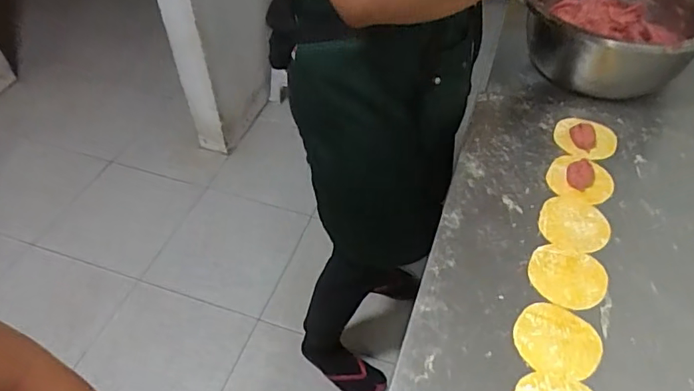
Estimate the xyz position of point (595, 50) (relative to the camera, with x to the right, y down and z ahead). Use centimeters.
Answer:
(34.1, -19.8, 70.4)

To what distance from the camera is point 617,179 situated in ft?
2.180

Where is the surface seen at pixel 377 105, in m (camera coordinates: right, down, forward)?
(0.045, -0.132, 0.751)

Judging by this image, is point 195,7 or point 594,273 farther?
point 195,7

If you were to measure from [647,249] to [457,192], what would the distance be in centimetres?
22.7

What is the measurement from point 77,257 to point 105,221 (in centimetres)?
13.1

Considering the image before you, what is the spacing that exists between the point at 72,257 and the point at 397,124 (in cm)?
119.1

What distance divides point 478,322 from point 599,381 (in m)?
0.123

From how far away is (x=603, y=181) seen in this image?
0.653 metres

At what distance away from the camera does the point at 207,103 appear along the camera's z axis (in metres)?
1.670

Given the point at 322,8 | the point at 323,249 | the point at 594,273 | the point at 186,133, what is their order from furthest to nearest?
the point at 186,133, the point at 323,249, the point at 322,8, the point at 594,273

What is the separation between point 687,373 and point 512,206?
0.245 m

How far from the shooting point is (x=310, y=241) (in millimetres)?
1478

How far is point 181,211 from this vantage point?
160.4cm

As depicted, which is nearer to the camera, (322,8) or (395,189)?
(322,8)

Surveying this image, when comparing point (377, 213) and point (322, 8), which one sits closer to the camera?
point (322, 8)

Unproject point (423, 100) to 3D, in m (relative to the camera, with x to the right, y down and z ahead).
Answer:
(0.109, -0.135, 0.733)

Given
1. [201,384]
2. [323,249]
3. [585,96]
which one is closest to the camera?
[585,96]

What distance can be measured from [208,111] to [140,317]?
68.0 cm

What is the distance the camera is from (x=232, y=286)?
1.436 m

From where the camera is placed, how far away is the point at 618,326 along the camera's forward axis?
0.532 metres

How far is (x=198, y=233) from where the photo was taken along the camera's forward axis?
1552 mm

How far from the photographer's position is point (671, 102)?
78.5cm
